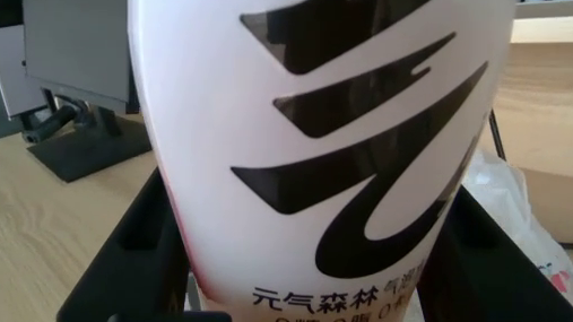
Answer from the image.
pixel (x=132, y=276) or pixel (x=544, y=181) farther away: pixel (x=544, y=181)
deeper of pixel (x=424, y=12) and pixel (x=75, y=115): pixel (x=75, y=115)
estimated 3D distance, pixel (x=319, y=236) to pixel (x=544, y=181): 42 centimetres
